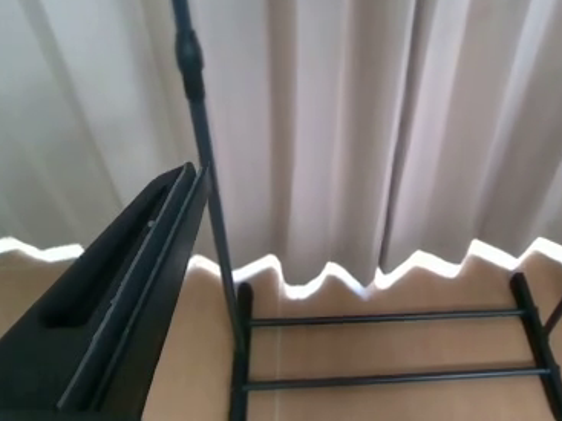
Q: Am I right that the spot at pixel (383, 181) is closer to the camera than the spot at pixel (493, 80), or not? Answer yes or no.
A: No
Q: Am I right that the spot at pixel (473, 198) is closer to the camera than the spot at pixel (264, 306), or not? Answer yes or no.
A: Yes
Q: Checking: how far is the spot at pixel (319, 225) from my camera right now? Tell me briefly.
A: Approximately 1.26 metres.
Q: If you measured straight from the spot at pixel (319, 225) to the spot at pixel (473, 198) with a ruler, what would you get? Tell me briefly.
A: Straight line: 0.39 metres.
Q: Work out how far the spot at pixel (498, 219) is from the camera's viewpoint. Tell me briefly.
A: About 1.28 metres.
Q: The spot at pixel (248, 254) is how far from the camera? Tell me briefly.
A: 1.36 metres.
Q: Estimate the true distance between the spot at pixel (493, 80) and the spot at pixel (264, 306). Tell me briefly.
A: 0.81 metres or so.
